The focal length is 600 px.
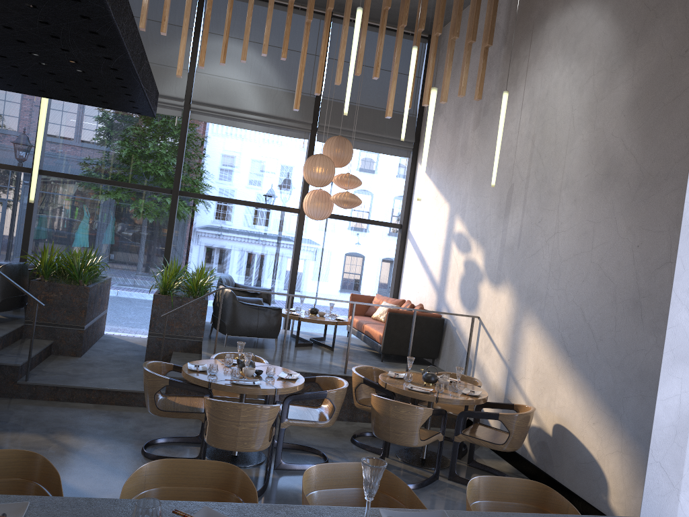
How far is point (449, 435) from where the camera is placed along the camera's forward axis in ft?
22.9

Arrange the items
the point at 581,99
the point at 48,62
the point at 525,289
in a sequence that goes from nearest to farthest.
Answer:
the point at 48,62, the point at 581,99, the point at 525,289

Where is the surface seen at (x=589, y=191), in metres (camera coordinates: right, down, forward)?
(2.28, -0.62, 5.54)

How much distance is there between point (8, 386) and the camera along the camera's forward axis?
613 cm

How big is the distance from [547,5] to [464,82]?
130cm

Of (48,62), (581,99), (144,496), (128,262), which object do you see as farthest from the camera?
(128,262)

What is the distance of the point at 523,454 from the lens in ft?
19.8

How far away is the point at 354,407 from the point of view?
6983 millimetres

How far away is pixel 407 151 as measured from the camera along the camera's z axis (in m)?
10.4

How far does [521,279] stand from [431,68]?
115 inches

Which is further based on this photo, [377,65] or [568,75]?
[377,65]

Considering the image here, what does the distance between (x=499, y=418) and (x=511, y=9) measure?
5183 millimetres

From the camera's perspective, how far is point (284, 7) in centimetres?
980

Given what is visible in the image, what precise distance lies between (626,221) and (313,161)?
4.57m

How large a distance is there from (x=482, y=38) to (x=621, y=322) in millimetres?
4425

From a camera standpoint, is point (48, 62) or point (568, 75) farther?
point (568, 75)

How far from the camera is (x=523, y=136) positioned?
6.88 m

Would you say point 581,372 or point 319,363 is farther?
point 319,363

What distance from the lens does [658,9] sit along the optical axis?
4966mm

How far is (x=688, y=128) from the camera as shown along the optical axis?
4.48 metres

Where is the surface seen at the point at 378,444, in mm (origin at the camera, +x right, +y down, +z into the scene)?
(357, 1955, 6271)

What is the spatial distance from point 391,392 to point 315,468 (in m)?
3.47

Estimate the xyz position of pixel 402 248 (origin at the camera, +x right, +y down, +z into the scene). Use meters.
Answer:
(1.01, -0.17, 10.40)
